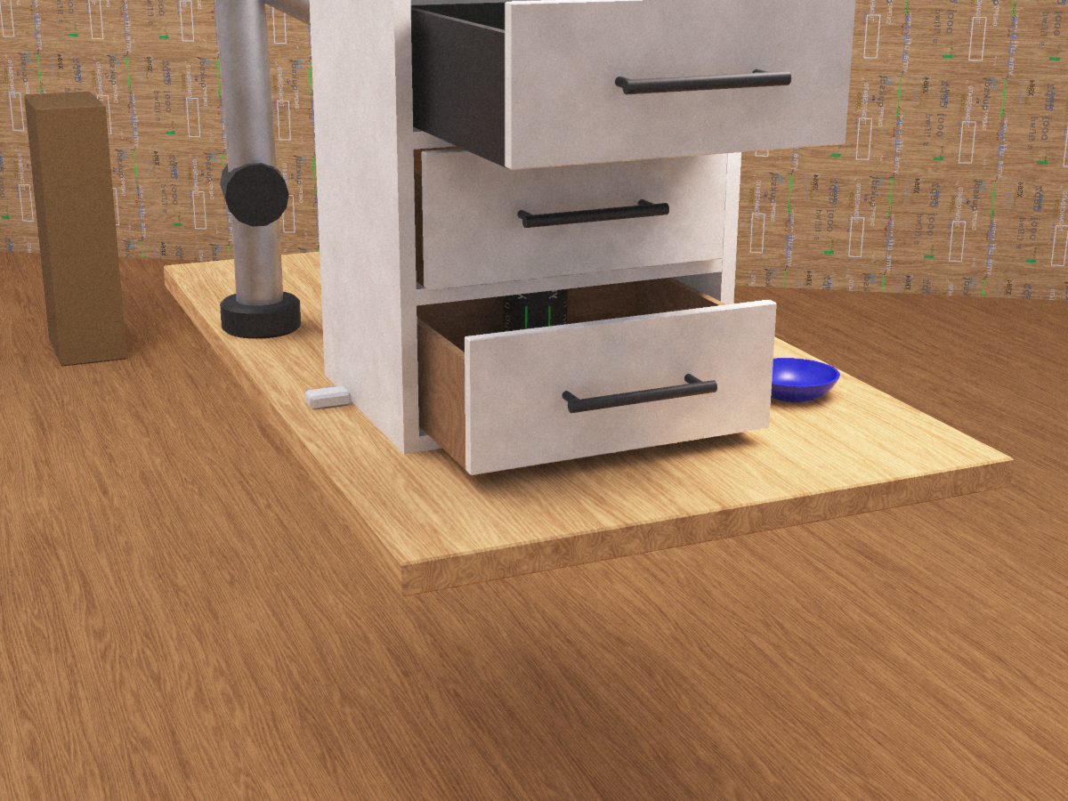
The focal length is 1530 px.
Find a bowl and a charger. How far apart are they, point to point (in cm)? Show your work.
Bowl: at (801, 379), depth ≈ 160.9 cm
Charger: at (327, 397), depth ≈ 153.2 cm
Gap across the image ≈ 48.8 cm
Depth gap = 160.9 − 153.2 = 7.7 cm
Straight-line distance = √(gap across the image² + depth gap²) = √(48.8² + 7.7²) = 49.4 cm
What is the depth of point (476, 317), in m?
1.572
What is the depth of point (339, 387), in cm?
155.2
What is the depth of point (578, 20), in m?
1.145
